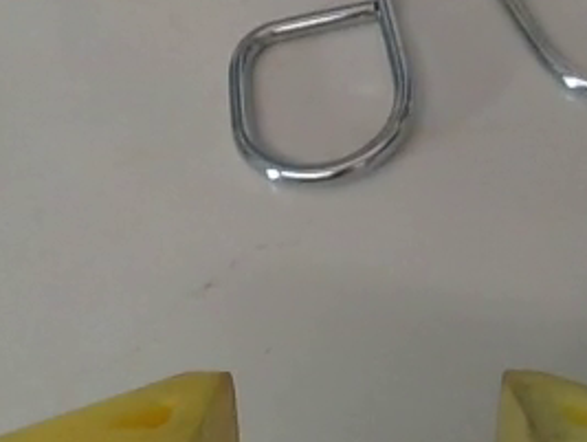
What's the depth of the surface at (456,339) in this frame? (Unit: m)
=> ~0.153m
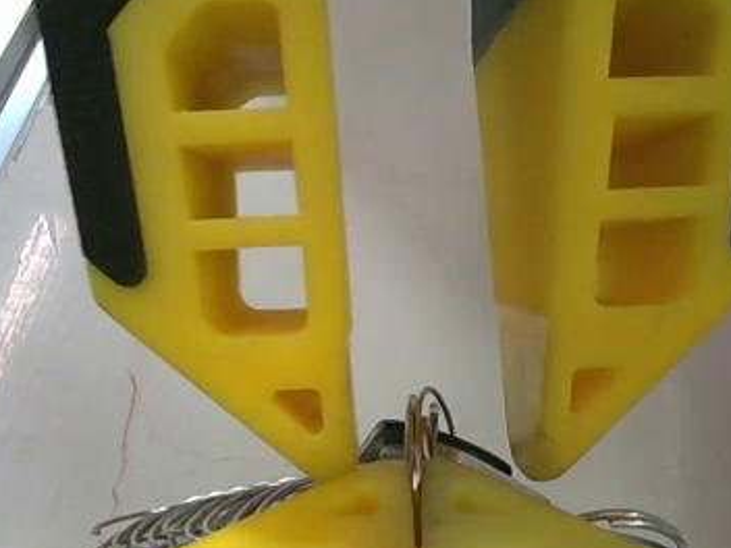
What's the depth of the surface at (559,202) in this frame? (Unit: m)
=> ~0.082m
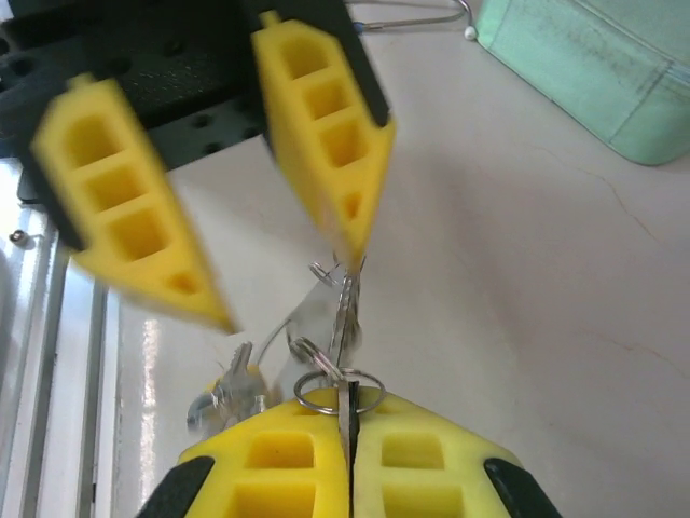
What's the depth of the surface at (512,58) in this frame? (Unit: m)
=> ~0.428m
